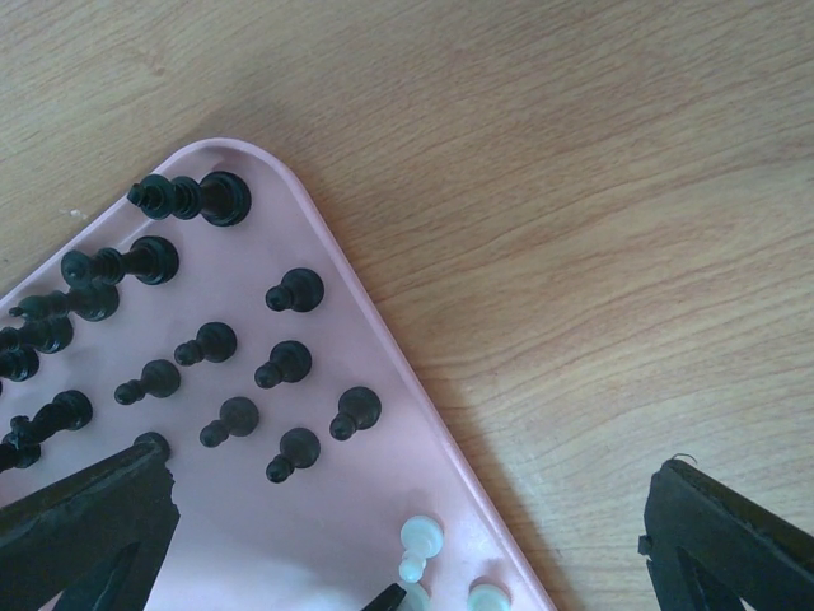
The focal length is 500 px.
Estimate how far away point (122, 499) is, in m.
0.077
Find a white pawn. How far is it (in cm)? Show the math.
Position in the image: (422, 535)
Edge pixels: (420, 579), (422, 516)
Size in pixels = √((422 − 420)² + (579 − 516)²) = 63 px
True size ≈ 2.1 cm
Depth = focal length × true size / size in pixels = 500 × 2.1 / 63 = 16.7 cm
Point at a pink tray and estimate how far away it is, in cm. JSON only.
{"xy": [309, 544], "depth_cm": 20.1}
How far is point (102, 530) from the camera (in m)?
0.073
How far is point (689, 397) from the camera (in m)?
0.158
